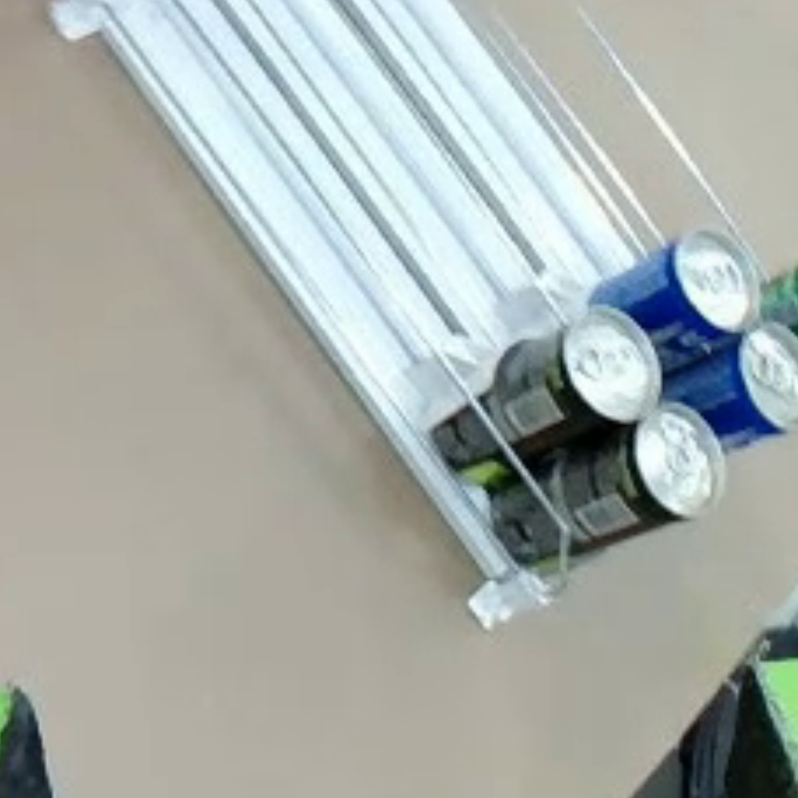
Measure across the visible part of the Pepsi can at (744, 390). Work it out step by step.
Actual size ~ 4.7 cm
Edge pixels: (720, 346), (769, 435)
Size in the image = sqrt((769 - 720)**2 + (435 - 346)**2) = 102 px
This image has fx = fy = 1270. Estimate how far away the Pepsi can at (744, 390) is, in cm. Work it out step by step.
Distance = focal length * actual size / size in the image = 1270 * 4.7 / 102 = 58.5 cm
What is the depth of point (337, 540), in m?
0.591
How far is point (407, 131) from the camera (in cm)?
68.5
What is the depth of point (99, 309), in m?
0.576
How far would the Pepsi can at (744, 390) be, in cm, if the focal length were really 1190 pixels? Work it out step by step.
Distance = focal length * actual size / size in the image = 1190 * 4.7 / 102 = 54.8 cm
